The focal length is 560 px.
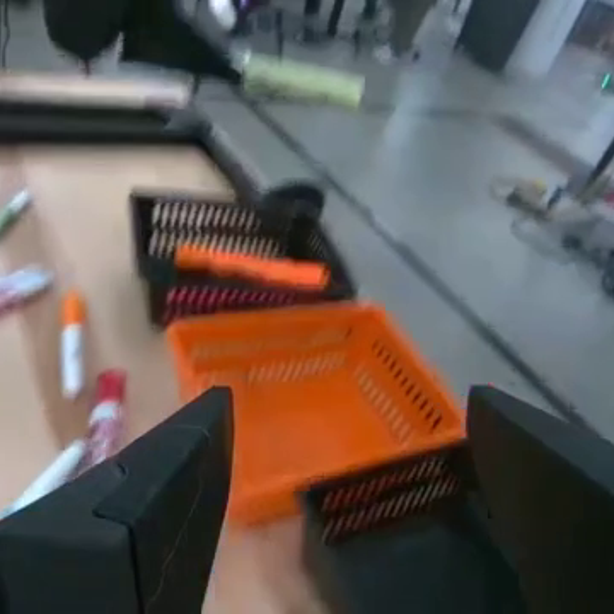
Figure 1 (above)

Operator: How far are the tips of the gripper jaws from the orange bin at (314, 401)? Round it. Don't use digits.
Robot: Twenty-seven centimetres.
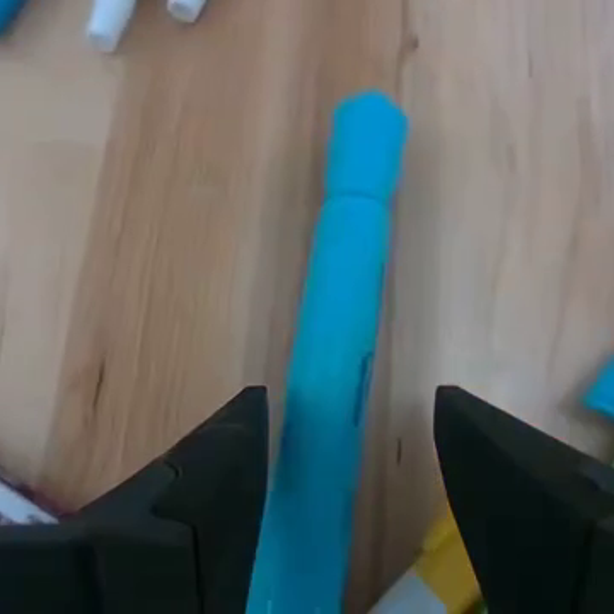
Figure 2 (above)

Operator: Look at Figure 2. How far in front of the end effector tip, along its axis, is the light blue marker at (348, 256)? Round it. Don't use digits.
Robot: Two centimetres.
